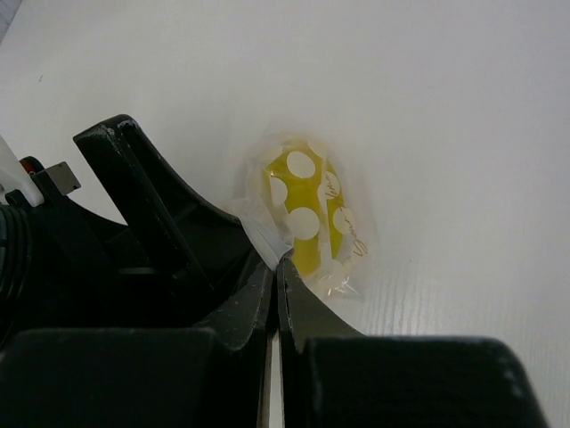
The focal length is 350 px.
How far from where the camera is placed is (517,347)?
9.28 inches

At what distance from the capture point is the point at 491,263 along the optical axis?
0.249 metres

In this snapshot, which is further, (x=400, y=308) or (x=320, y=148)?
(x=320, y=148)

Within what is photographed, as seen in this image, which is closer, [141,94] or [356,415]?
[356,415]

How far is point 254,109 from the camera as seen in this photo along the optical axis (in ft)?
0.936

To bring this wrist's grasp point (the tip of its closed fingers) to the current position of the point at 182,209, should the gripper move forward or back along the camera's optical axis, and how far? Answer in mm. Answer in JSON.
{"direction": "back", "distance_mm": 23}

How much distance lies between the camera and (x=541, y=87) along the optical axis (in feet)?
0.911

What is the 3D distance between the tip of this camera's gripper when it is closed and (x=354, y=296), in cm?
11.9

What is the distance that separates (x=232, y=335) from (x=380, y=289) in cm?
19.6

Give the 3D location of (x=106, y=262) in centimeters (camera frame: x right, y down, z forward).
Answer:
(-5.8, 1.5, 11.3)

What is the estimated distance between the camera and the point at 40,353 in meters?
0.032

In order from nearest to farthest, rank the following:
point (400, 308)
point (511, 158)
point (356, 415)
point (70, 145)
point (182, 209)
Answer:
point (356, 415) < point (182, 209) < point (400, 308) < point (511, 158) < point (70, 145)

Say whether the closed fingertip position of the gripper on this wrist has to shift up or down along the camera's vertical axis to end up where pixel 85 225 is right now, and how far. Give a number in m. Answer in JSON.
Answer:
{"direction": "up", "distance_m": 0.018}

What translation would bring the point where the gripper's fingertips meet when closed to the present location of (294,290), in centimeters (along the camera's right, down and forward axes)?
(0.7, 0.2, -4.1)

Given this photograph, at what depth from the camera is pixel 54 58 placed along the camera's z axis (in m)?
0.307

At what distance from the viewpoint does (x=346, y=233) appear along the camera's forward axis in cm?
22.8

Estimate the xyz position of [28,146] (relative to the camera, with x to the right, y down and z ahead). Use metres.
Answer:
(-0.214, -0.059, 0.288)

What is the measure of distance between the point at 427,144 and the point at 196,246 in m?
0.213

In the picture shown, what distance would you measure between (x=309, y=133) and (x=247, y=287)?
0.636 ft

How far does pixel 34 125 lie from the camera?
0.292 meters

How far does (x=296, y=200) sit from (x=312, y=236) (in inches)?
0.92

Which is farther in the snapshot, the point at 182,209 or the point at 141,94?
the point at 141,94

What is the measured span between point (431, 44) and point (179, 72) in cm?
21.5

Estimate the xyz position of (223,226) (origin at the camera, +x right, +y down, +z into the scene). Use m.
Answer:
(-0.025, 0.004, 0.143)

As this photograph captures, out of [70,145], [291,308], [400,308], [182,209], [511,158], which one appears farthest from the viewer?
[70,145]

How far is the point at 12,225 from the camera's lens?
3.95 inches

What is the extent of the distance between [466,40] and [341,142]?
5.56 inches
